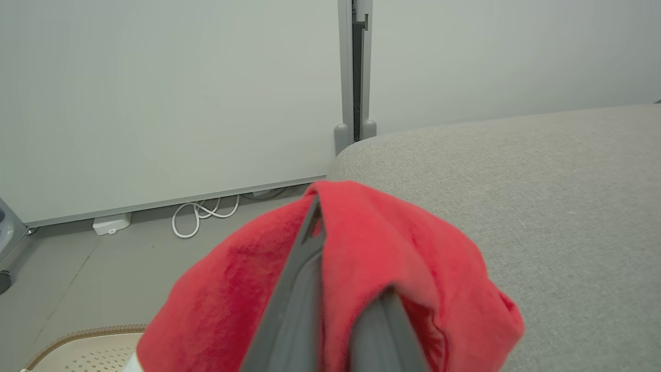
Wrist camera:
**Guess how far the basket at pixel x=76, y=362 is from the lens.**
Approximately 45.0 centimetres

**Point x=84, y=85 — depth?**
Approximately 61.5 centimetres

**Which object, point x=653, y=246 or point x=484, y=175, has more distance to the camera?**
Point x=484, y=175

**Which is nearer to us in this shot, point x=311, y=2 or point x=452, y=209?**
Point x=452, y=209

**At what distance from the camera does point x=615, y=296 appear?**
Approximately 21.4 centimetres

